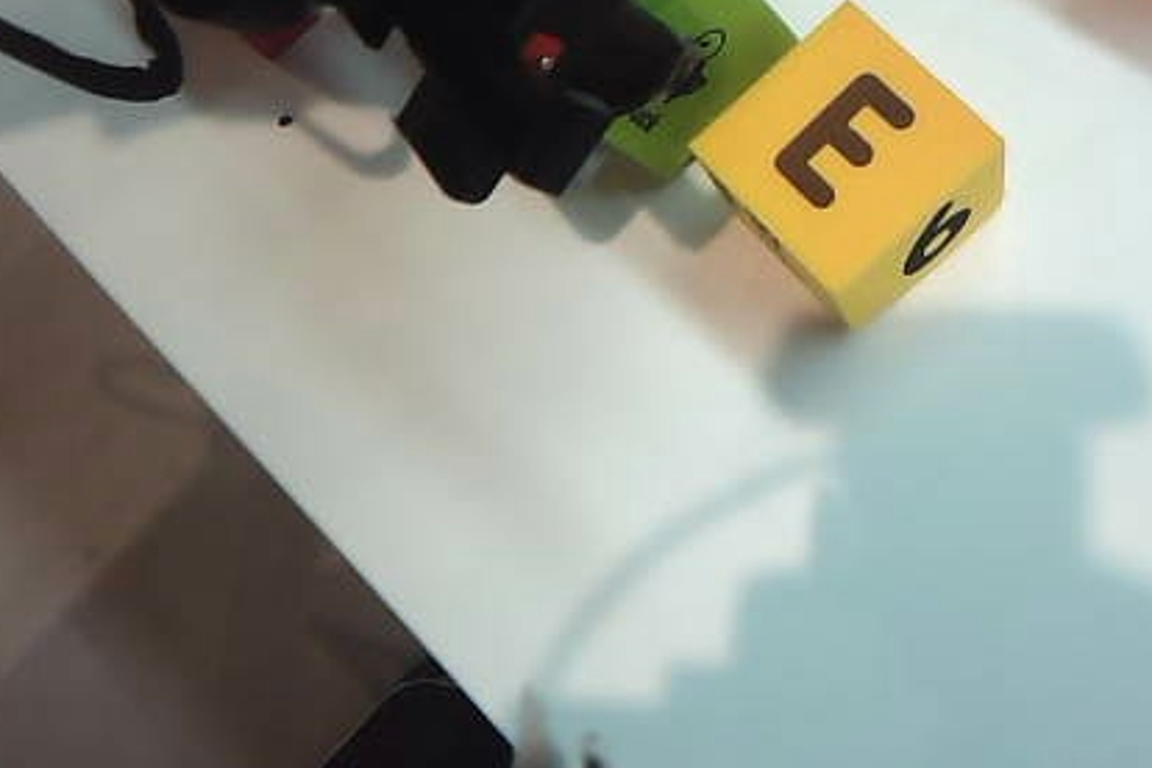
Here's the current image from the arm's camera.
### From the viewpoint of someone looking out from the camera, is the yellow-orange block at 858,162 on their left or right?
Right

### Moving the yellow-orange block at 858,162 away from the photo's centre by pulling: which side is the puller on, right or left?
Right

